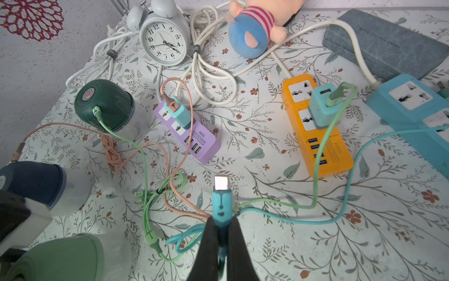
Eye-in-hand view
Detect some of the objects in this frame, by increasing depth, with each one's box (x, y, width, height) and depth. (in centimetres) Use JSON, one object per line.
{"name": "teal charger adapter", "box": [309, 83, 34, 45], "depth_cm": 19.9}
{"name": "orange power strip", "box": [281, 74, 73, 104], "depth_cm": 21.3}
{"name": "teal charger adapter", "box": [164, 96, 27, 33], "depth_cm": 26.2}
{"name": "purple power strip", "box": [155, 102, 66, 62], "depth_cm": 27.3}
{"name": "dark green container", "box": [74, 79, 61, 54], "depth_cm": 28.4}
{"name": "plush toy", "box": [225, 0, 79, 59], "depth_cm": 29.5}
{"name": "white alarm clock", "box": [140, 0, 50, 66], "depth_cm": 35.4}

